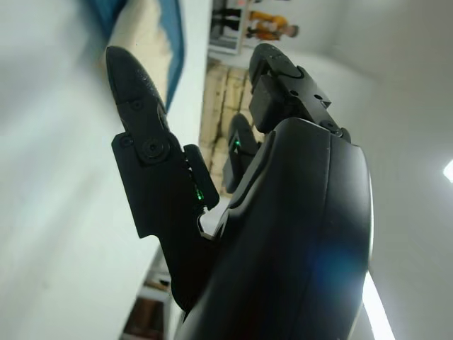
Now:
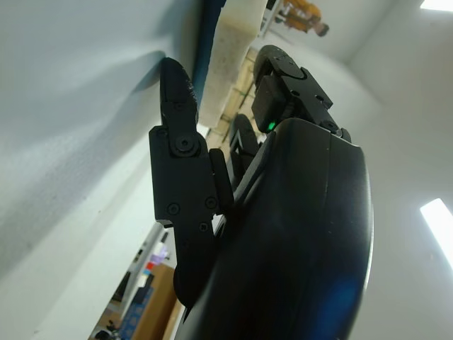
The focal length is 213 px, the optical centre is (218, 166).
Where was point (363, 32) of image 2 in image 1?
[333, 20]
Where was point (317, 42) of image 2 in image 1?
[291, 43]
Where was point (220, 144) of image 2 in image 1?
hidden
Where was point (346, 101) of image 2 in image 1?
[338, 87]
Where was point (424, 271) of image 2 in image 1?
out of view
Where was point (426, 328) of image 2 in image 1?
out of view
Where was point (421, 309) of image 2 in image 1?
out of view
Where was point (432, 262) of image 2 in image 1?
out of view
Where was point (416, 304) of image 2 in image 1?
out of view
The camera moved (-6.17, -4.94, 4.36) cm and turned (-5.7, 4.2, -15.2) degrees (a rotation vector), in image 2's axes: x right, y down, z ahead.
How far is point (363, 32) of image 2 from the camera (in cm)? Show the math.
Same point in image 1: (333, 20)
Lens distortion: small
With the camera's turn undone = (333, 20) rotated by (5.7, -4.2, 15.2) degrees = (358, 30)
Shift in x = 358 - 363 = -5 px, too small to triangulate
Depth ≈ 370.4 cm
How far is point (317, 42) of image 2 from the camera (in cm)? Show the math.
Same point in image 1: (291, 43)
Lens distortion: small
With the camera's turn undone = (291, 43) rotated by (5.7, -4.2, 15.2) degrees = (311, 40)
Shift in x = 311 - 317 = -6 px, too small to triangulate
Depth ≈ 368.9 cm
